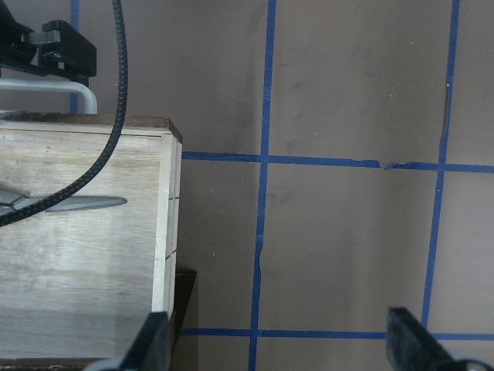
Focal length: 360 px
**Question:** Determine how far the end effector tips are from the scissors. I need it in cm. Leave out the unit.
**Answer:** 29.6

